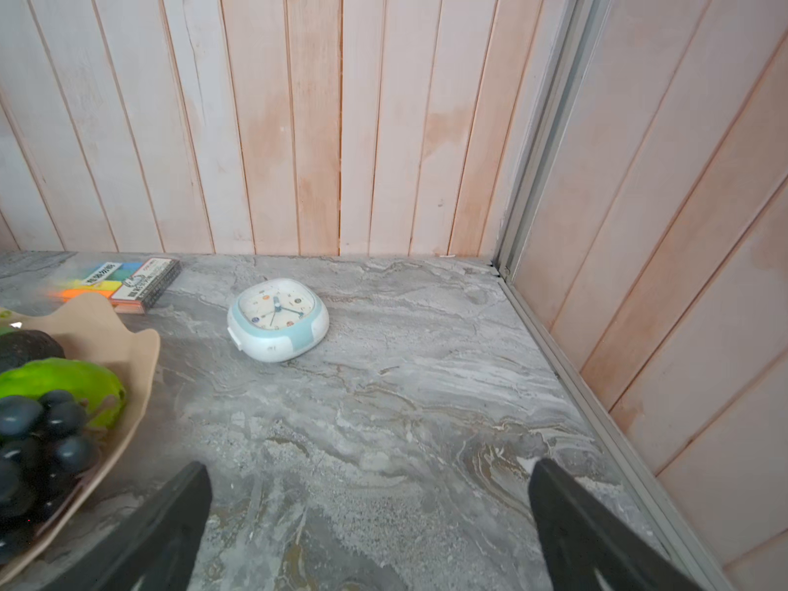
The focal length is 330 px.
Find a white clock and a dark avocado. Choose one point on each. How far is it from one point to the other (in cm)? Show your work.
White clock: pixel (277, 316), depth ≈ 34.8 cm
Dark avocado: pixel (17, 347), depth ≈ 25.1 cm
Gap in the image plane ≈ 17.1 cm
Depth gap = 34.8 − 25.1 = 9.7 cm
Distance = √(gap in the image plane² + depth gap²) = √(17.1² + 9.7²) = 19.7 cm
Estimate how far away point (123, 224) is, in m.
0.502
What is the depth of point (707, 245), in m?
0.281
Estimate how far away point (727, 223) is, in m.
0.268
